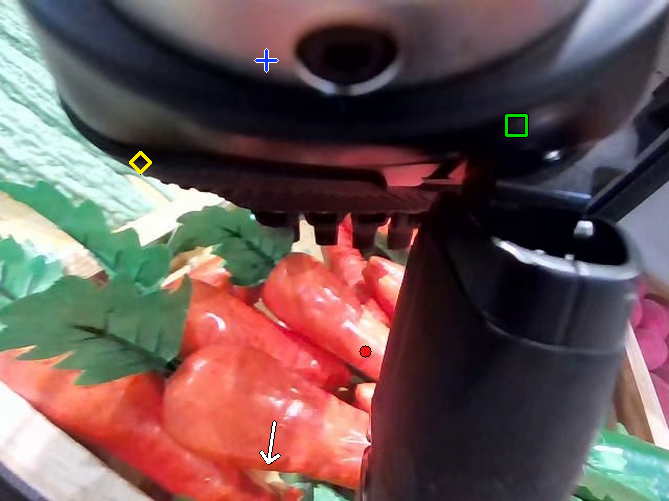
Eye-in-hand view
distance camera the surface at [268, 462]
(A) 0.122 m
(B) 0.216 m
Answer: (A) 0.122 m
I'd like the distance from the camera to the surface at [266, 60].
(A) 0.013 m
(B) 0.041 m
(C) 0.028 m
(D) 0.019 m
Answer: (B) 0.041 m
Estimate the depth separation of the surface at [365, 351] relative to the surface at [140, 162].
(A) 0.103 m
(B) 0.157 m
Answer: (A) 0.103 m
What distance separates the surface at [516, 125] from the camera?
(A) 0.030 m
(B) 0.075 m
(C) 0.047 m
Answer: (C) 0.047 m
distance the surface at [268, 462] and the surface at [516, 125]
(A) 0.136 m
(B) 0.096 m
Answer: (A) 0.136 m
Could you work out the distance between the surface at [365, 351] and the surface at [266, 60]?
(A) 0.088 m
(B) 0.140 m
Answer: (B) 0.140 m
